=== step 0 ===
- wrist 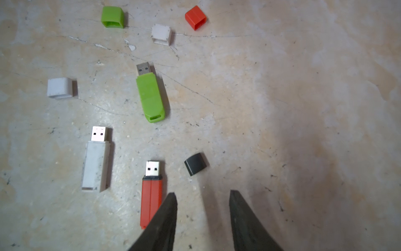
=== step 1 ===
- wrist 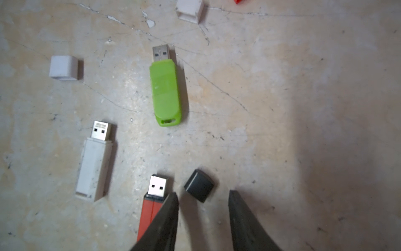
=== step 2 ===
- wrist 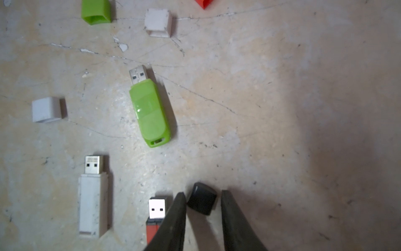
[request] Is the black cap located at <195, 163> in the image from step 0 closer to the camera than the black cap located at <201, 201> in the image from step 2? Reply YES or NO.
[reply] NO
